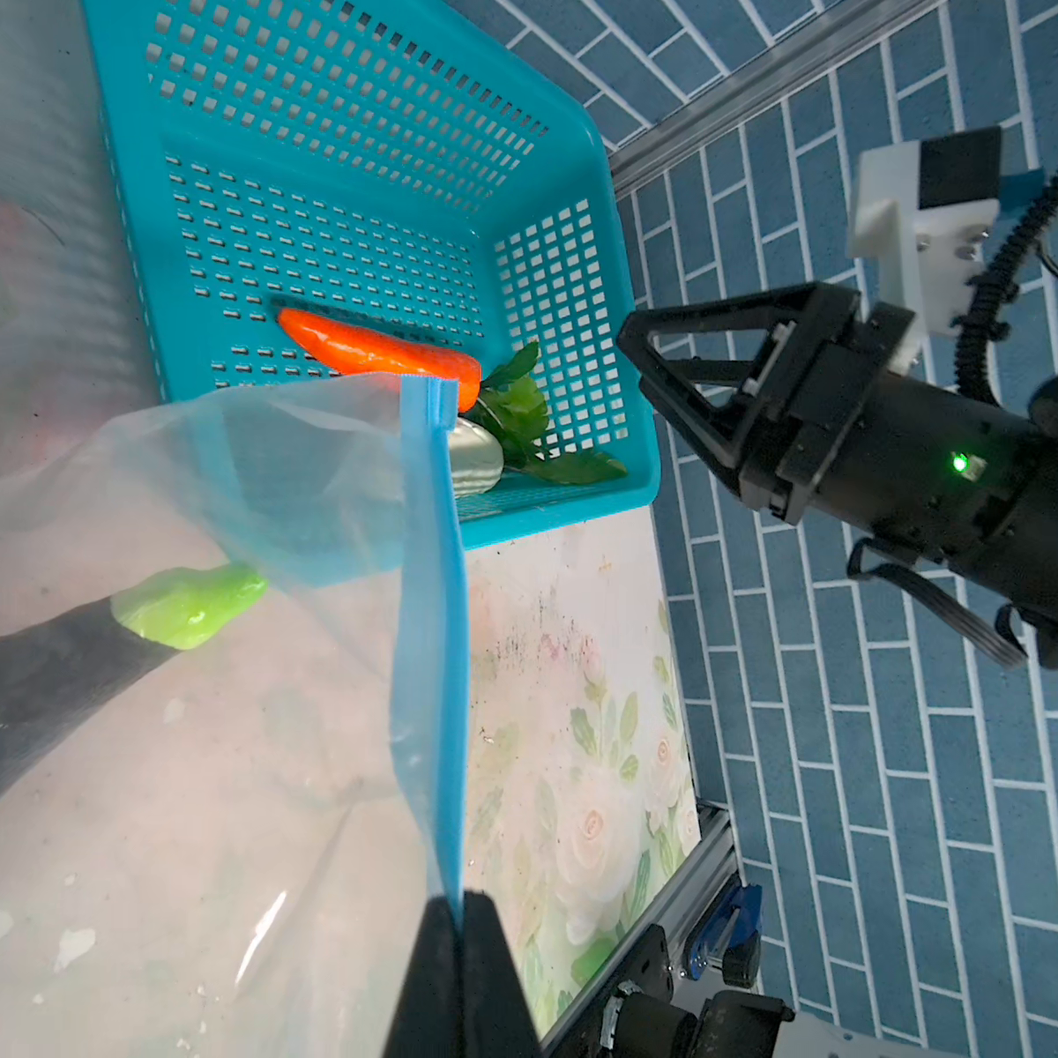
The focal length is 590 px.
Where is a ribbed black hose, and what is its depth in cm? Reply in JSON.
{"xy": [1033, 226], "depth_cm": 19.8}
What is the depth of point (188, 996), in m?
0.269
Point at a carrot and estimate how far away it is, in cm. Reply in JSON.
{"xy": [346, 346], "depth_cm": 33.4}
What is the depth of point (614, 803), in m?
0.563
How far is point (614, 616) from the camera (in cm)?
59.8
